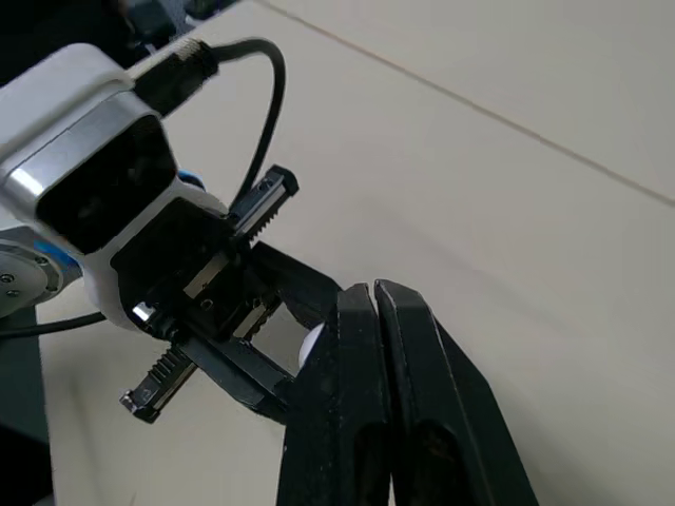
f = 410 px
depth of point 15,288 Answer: Approx. 216 millimeters
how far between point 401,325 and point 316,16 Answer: Approx. 575 millimeters
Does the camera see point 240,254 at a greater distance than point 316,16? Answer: No
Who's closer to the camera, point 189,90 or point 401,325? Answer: Point 401,325
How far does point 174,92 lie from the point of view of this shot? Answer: Approx. 129 millimeters
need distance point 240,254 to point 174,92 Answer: Approx. 61 millimeters
